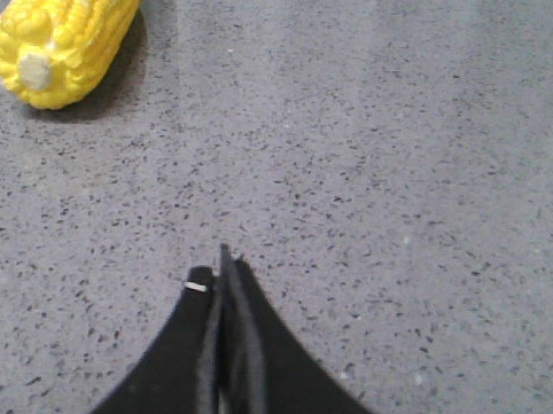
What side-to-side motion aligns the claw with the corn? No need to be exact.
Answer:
The arm's lateral step to align the jaws with the corn is 3in to the left.
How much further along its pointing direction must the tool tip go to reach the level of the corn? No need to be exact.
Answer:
Moving straight along its axis, the tool tip reaches the level of the corn after 5in.
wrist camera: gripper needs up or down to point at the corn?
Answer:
To point straight at the corn, the robot's hand shifts in its camera picture up.
